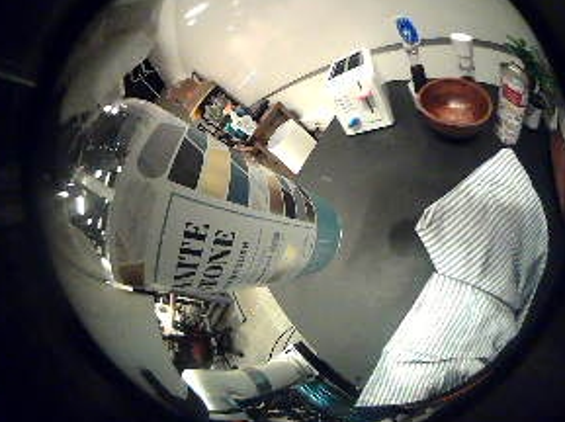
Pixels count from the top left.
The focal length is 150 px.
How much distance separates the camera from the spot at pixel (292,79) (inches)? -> 28 inches
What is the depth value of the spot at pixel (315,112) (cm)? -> 93 centimetres
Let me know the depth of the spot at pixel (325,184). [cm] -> 43 centimetres
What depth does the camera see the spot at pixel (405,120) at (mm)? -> 271 millimetres
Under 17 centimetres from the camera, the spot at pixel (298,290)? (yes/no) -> no
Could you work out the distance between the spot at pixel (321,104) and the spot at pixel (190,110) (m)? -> 1.59 metres
